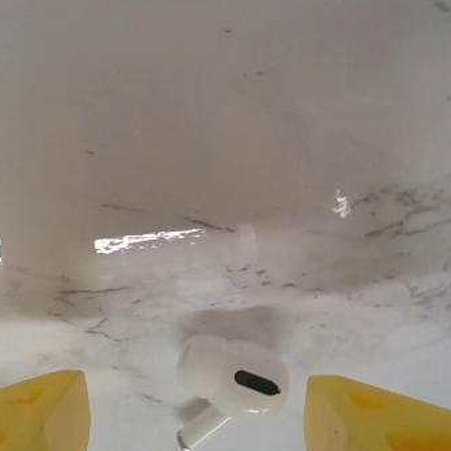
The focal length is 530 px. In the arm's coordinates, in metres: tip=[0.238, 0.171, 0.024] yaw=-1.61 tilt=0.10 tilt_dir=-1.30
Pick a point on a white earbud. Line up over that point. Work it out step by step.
White earbud: at (238, 375)
Spot straight below the gripper: (190, 334)
Offset right in the picture ≈ 0.009 m
Offset up in the picture ≈ -0.005 m
Picture right, in the arm's axes = (cos(yaw), sin(yaw)) = (cos(-1.61), sin(-1.61)) = (-0.039, -0.999)
Picture up, in the arm's axes = (-sin(yaw), cos(yaw)) = (0.999, -0.039)
Move = offset right × picture right + offset up × picture up = 0.009 × (-0.039, -0.999) + (-0.005) × (0.999, -0.039) = (-0.005, -0.009) m
Target = tip + move = (0.238, 0.171) + (-0.005, -0.009) = (0.233, 0.162) m
Distance to move = √((-0.005)² + (-0.009)²) = 0.010 m
Already lined up (within 0.02 m)? 0.010 < 0.02, so yes
